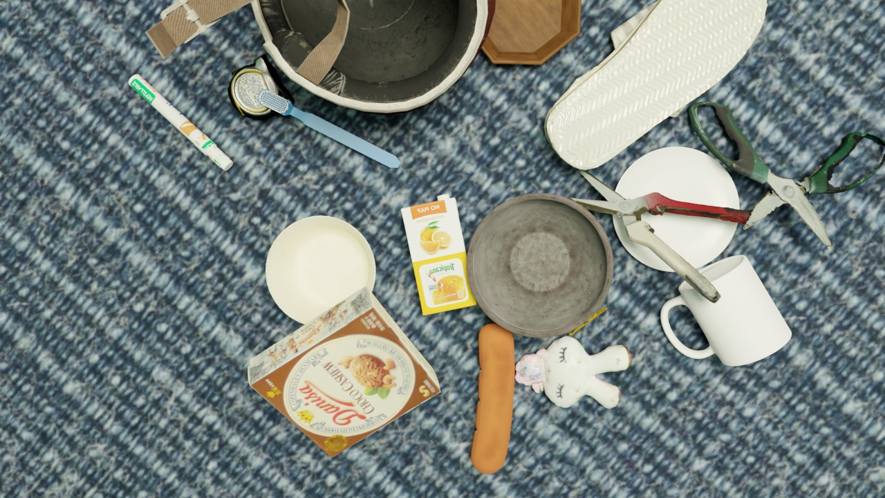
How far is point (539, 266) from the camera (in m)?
0.633
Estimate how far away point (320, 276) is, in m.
0.654
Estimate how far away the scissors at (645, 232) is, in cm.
64.6
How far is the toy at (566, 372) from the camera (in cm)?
68.7
